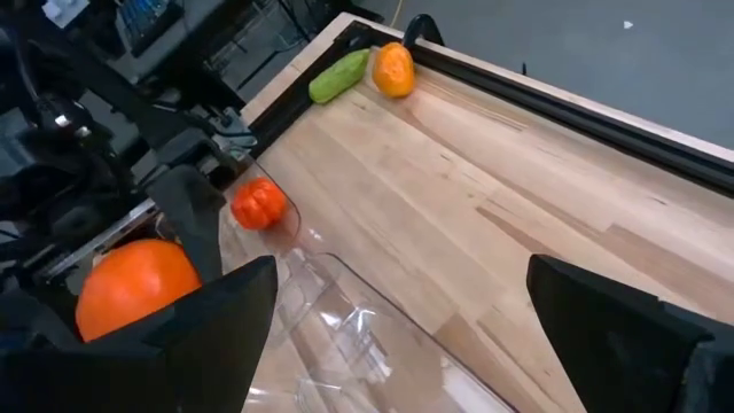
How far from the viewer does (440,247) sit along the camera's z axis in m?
0.426

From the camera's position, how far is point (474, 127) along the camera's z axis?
1.603ft

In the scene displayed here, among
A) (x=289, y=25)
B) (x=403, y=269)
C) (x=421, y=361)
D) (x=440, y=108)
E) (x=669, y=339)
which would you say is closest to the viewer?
(x=669, y=339)

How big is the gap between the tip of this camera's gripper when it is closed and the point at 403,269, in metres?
0.331

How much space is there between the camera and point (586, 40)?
5.018 feet

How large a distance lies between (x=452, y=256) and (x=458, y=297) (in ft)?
0.155

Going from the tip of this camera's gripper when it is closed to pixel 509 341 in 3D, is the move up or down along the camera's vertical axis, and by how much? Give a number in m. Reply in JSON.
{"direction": "down", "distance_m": 0.105}

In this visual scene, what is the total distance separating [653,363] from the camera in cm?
6.5

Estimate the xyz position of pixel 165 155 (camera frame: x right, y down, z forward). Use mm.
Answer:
(-132, -34, 234)

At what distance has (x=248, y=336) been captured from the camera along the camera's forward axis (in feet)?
0.284

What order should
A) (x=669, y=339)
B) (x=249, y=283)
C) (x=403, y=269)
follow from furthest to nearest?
(x=403, y=269), (x=249, y=283), (x=669, y=339)

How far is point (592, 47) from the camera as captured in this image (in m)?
1.501

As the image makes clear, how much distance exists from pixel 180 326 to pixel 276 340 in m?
0.438

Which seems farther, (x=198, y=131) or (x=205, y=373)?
(x=198, y=131)

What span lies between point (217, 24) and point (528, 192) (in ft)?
2.606

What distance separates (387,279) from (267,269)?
350mm

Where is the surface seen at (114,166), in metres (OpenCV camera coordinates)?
(-0.180, -0.029, 0.256)

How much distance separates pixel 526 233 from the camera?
1.271 ft

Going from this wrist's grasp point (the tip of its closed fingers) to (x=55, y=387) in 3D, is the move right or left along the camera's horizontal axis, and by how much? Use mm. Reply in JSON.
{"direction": "left", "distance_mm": 45}

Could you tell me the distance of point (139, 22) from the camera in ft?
2.996

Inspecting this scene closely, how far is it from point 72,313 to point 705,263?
46.6 centimetres

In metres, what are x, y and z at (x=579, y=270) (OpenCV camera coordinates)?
(0.053, 0.016, 0.095)

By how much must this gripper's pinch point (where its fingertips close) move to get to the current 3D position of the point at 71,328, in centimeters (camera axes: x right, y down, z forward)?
(-19.0, 5.3, 10.9)

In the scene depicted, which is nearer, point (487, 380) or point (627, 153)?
point (487, 380)

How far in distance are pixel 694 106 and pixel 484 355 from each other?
1.349 metres

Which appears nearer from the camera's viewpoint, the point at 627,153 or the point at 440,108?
the point at 627,153

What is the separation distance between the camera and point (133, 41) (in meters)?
0.861
